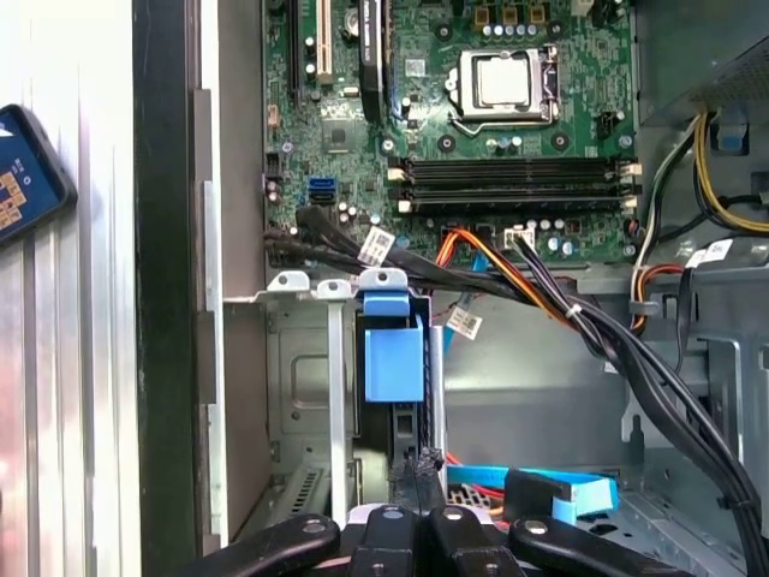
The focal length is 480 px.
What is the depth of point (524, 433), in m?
0.331
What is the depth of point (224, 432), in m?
0.163
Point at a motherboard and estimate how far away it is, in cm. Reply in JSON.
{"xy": [423, 119], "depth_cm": 31.6}
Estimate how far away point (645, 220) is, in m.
0.318
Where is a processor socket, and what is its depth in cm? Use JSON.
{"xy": [508, 87], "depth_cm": 31.1}
